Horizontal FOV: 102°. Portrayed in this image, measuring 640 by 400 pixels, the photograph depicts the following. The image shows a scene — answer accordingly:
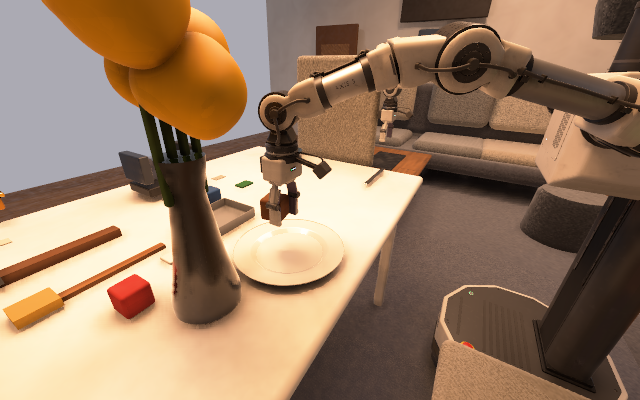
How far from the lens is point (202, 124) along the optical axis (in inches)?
11.47

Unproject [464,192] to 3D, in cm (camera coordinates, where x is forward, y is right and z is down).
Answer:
(283.0, 155.5, -8.1)

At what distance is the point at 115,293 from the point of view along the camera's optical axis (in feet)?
1.45

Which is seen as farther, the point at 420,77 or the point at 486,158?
the point at 486,158

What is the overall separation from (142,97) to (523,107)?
3.43 meters

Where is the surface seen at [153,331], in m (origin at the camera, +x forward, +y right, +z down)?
(0.435, -0.275, 0.218)

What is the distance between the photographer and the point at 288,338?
43.0 cm

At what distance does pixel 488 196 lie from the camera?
275.0 centimetres

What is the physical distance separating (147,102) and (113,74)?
0.307 feet

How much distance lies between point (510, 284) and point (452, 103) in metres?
2.17

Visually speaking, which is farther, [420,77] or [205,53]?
[420,77]

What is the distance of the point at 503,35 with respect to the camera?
3.10m

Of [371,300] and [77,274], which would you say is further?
[371,300]

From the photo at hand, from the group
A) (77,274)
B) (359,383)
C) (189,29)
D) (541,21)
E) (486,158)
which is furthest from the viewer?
(541,21)

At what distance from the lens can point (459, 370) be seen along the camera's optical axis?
24.37 inches

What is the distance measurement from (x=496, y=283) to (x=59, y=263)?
1951mm

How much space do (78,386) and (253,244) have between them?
35.8cm

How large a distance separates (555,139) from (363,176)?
24.29 inches

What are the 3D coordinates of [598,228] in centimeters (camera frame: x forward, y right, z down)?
(79.0, 83.7, 8.6)

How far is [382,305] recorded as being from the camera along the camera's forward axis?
1.41 metres

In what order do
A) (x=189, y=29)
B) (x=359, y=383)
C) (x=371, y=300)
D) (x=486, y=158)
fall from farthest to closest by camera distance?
1. (x=486, y=158)
2. (x=371, y=300)
3. (x=359, y=383)
4. (x=189, y=29)

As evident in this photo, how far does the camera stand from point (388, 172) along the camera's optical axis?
3.883 ft

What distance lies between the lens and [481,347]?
95.2cm
